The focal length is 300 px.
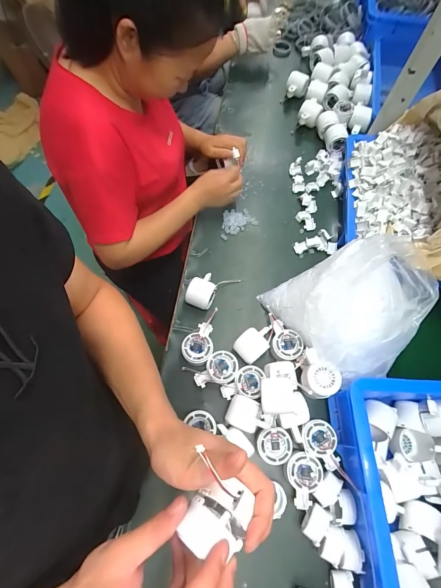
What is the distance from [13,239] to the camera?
220mm

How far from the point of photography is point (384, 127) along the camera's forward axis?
0.74 meters

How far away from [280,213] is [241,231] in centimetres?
11.6

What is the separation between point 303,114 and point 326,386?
721mm

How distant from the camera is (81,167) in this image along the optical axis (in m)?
0.57

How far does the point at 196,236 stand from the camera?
71.1 cm

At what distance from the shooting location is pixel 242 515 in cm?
24.4

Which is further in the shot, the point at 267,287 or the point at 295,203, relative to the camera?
the point at 295,203

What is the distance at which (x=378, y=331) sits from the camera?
0.55 meters

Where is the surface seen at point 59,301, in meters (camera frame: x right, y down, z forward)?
(-0.140, 0.007, 0.261)

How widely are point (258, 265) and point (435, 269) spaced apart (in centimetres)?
34.2

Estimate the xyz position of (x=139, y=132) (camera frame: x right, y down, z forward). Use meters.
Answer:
(-0.161, -0.320, 0.594)

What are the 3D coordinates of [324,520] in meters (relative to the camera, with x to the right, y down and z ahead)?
(0.168, 0.364, 0.484)

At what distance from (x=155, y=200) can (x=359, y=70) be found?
74.8cm

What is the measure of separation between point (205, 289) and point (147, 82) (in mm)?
391

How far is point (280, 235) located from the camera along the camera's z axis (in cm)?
73.2

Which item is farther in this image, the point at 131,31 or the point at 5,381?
the point at 131,31

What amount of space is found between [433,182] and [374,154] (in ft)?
0.47

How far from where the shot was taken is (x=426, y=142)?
0.68 metres

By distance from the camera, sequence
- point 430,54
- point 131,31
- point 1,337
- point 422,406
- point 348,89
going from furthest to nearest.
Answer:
point 348,89 > point 430,54 > point 422,406 > point 131,31 > point 1,337

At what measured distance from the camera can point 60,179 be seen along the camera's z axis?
2.003ft

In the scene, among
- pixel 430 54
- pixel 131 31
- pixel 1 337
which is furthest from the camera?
pixel 430 54

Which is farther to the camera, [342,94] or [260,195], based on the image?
[342,94]
